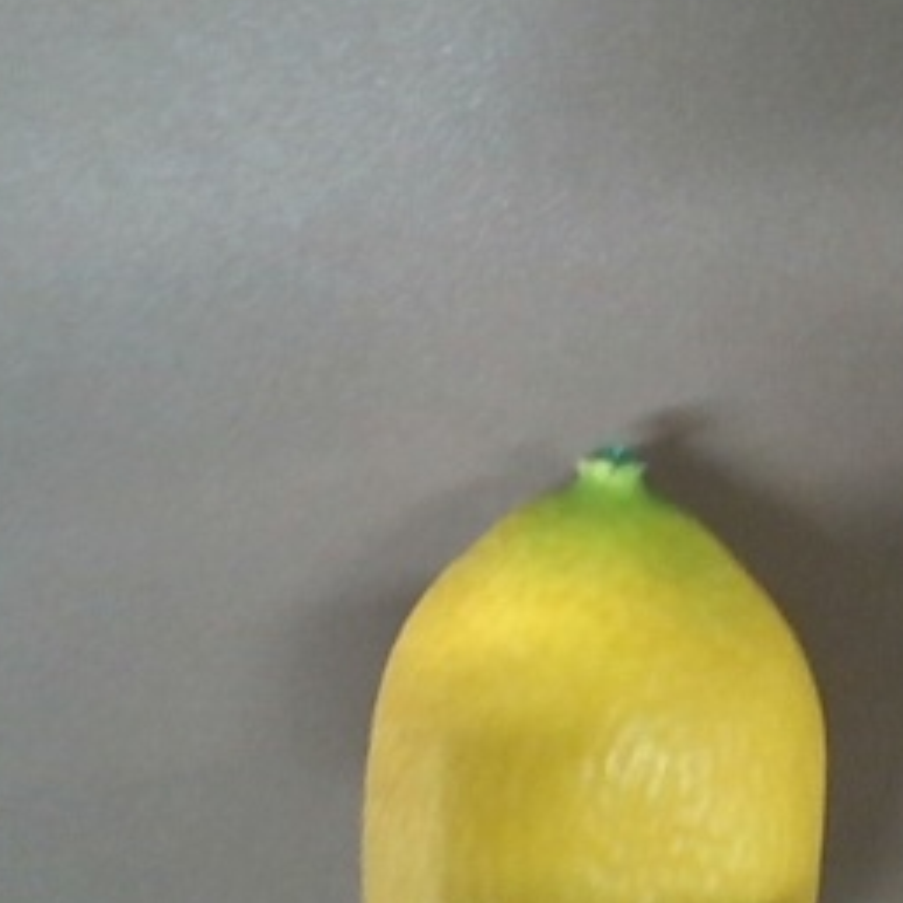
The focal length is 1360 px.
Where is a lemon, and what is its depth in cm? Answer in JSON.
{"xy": [600, 747], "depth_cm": 16.3}
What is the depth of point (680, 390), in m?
0.20
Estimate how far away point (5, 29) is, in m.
0.20
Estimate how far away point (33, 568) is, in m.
0.22
